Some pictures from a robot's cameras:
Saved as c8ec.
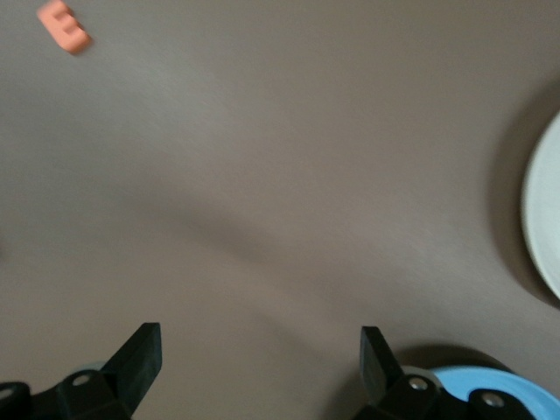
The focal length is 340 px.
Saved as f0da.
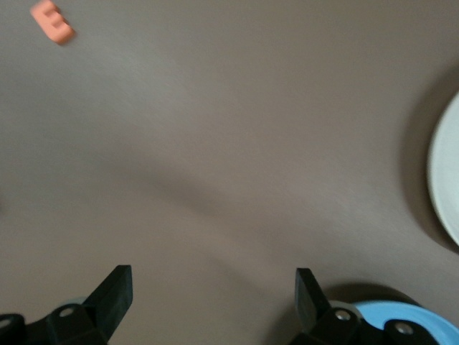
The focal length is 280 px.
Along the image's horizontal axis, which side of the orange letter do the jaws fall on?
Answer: right
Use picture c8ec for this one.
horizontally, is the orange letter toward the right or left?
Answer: left
